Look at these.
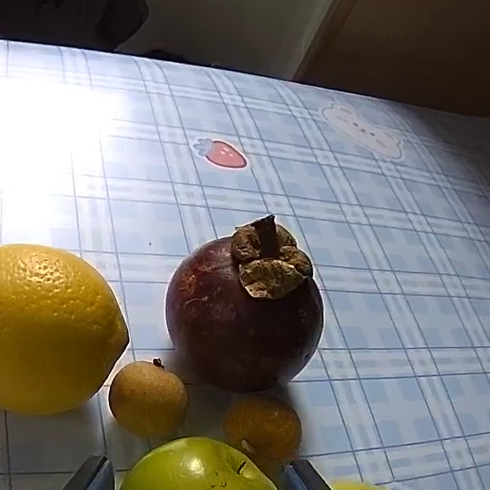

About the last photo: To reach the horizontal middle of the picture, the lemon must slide right.
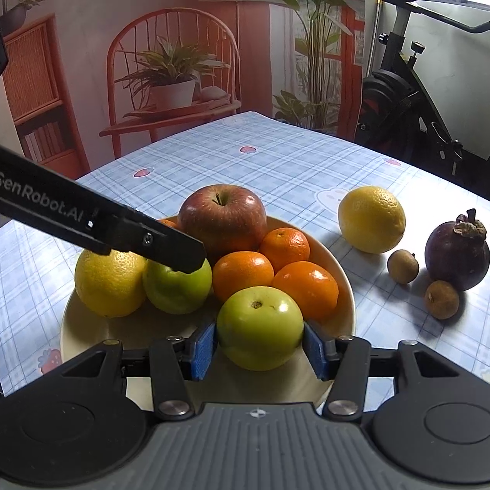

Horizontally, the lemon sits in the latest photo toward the right.
